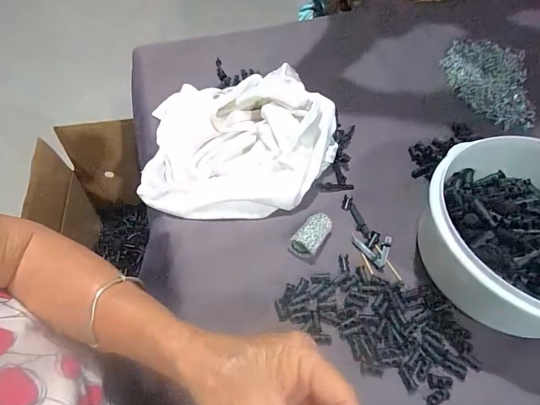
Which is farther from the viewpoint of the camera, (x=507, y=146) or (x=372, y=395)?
(x=507, y=146)

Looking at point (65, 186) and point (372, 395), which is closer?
point (372, 395)

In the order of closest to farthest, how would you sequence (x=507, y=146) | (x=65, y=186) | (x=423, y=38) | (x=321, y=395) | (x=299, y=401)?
(x=321, y=395) < (x=299, y=401) < (x=507, y=146) < (x=423, y=38) < (x=65, y=186)

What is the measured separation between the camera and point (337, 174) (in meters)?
0.374

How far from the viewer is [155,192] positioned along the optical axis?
345 millimetres

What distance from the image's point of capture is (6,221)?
0.276 m

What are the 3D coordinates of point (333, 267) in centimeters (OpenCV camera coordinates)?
(5.7, 5.9, 31.0)

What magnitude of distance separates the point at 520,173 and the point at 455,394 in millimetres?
201

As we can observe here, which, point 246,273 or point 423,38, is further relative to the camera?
point 423,38

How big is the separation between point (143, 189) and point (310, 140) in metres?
0.175

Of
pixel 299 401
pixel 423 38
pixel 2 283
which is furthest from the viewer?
pixel 423 38

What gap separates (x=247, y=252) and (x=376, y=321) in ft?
0.413

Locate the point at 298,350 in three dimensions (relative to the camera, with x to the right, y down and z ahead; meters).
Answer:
(0.018, 0.092, 0.216)

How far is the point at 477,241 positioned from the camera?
0.833 ft

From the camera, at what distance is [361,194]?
0.359 metres

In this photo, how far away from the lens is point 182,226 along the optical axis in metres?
0.341

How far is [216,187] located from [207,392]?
187mm

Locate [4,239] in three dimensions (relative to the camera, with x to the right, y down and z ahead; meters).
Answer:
(-0.204, 0.028, 0.266)

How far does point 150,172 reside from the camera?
354 mm

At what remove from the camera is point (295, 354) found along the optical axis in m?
0.215

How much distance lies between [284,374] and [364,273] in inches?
5.02

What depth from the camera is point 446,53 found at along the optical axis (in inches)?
18.93

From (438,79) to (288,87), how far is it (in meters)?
0.226
